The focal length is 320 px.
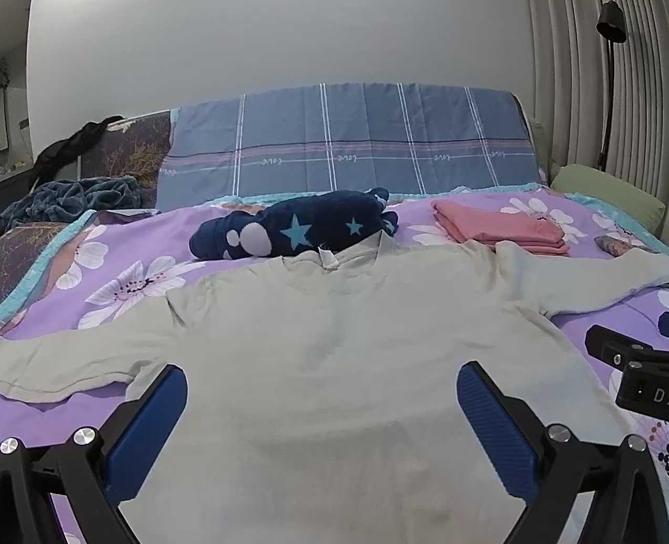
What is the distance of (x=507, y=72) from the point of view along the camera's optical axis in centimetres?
123.5

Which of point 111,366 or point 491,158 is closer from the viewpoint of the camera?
point 111,366

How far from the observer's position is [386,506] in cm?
16.8

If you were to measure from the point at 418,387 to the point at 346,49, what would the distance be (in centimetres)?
136.0

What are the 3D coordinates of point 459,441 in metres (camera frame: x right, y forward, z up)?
(0.094, 0.206, -0.126)

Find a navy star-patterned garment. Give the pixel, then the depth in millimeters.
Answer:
(297, 232), 511 millimeters

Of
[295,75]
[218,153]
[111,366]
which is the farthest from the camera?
[295,75]

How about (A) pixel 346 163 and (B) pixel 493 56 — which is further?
(B) pixel 493 56

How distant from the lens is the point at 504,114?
1.134m

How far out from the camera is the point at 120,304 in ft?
1.425

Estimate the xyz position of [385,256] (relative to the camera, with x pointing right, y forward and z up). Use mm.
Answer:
(74, 470, 23)

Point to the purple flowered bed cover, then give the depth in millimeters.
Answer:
[128,279], 501 millimeters

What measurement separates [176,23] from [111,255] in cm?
116.4

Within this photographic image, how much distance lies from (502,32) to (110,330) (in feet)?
6.250

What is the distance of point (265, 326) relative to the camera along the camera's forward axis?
34.4 cm

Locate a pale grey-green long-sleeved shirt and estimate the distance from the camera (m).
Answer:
(338, 353), 0.305 m

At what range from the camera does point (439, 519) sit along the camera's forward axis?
6.07 inches

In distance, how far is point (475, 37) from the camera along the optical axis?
1153 millimetres

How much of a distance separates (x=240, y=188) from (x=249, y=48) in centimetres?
69.3

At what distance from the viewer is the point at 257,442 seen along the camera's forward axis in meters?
0.216
